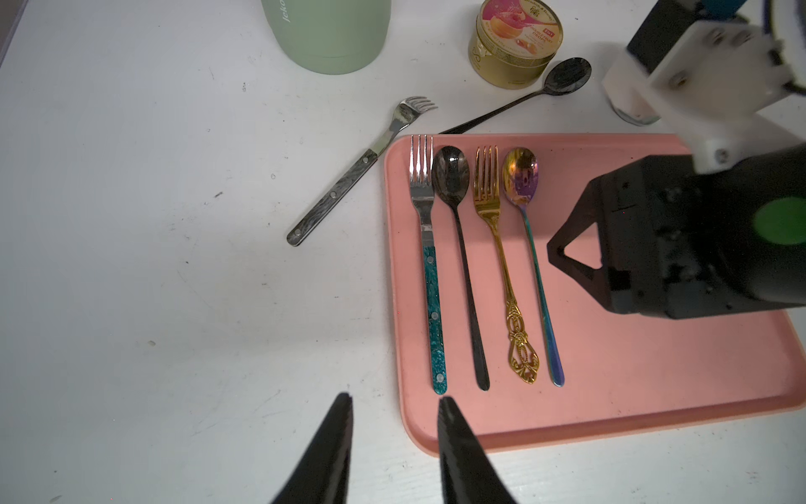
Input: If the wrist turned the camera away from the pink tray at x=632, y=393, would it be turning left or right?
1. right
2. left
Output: 2
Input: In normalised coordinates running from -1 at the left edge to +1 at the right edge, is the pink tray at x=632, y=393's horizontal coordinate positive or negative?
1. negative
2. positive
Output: 2
